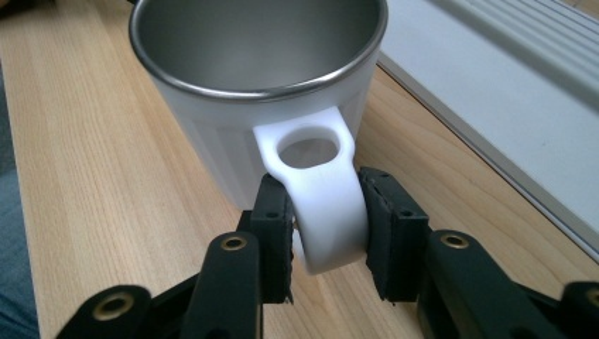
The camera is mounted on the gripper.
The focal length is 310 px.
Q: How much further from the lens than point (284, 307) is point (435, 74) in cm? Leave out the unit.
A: 5.6
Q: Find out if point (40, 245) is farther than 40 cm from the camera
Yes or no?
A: No.
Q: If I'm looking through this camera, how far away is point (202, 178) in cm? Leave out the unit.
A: 18.7
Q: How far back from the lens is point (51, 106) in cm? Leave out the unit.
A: 22.0
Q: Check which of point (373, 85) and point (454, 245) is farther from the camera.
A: point (373, 85)
